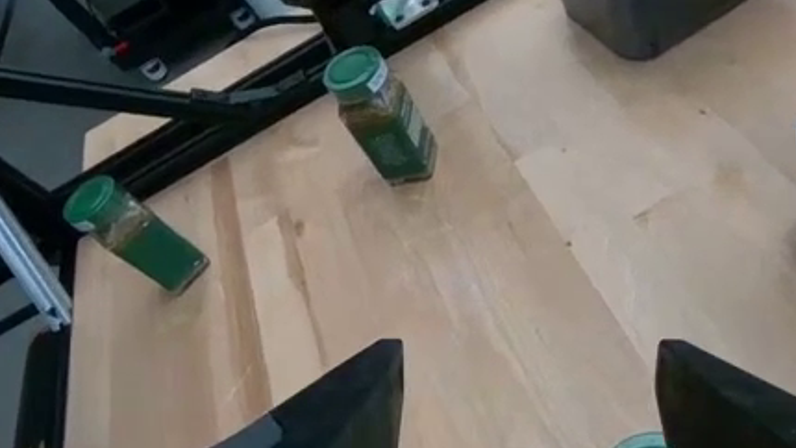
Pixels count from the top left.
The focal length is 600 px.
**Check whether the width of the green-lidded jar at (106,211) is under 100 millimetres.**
Yes.

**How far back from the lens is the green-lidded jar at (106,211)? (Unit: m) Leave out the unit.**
0.44

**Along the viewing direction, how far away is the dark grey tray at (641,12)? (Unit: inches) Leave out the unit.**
17

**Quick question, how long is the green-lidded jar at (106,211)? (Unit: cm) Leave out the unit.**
11

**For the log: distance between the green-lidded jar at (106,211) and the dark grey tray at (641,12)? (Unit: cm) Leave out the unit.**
42

